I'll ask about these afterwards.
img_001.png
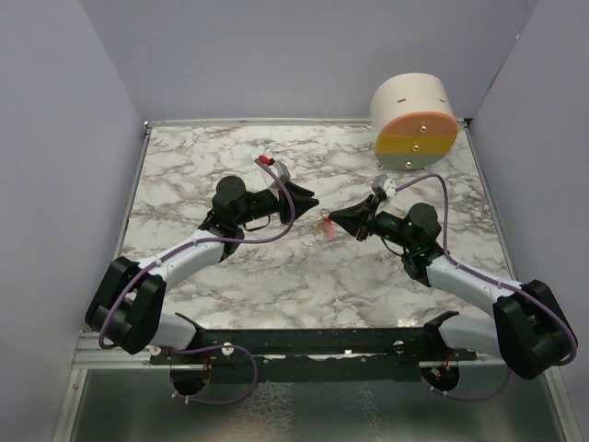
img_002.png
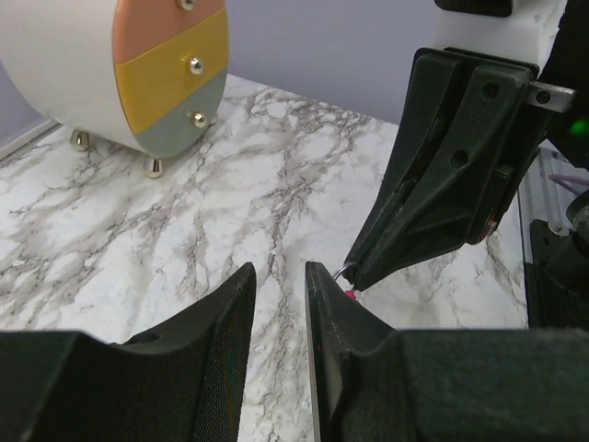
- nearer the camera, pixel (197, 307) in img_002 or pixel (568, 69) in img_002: pixel (197, 307) in img_002
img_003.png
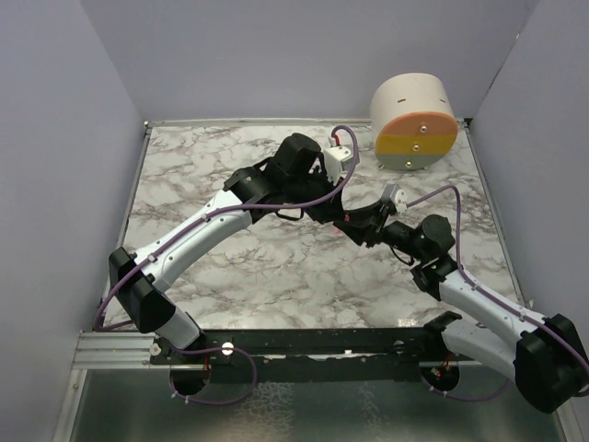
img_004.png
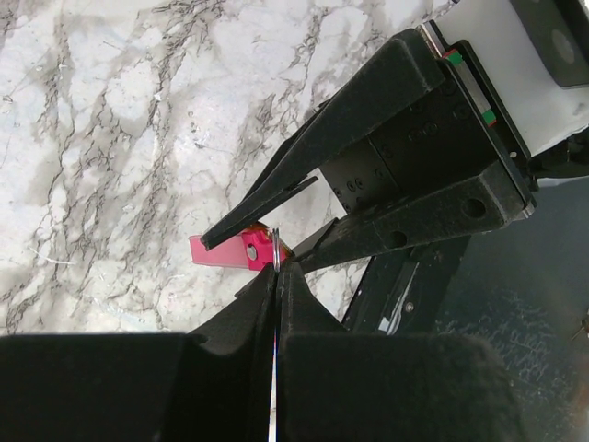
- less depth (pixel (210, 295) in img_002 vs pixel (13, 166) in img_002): pixel (210, 295) in img_002
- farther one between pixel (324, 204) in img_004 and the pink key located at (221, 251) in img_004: pixel (324, 204) in img_004
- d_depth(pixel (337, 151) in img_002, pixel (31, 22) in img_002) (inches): 9
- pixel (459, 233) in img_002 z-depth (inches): 8
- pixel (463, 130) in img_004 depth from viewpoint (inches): 5
